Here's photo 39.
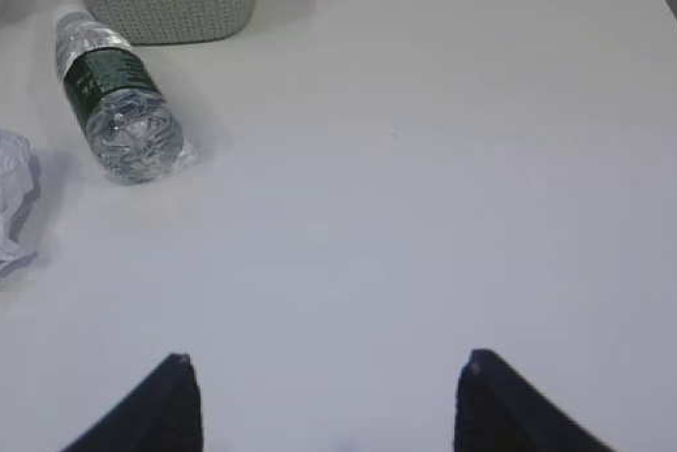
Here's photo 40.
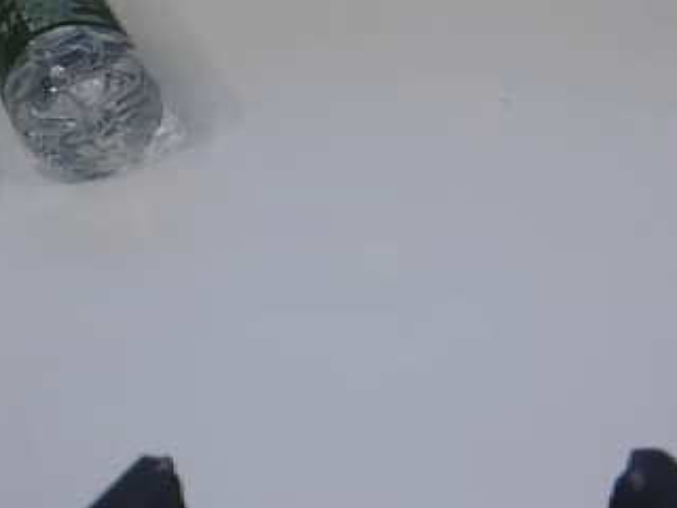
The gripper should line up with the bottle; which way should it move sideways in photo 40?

left

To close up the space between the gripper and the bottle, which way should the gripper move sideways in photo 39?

left

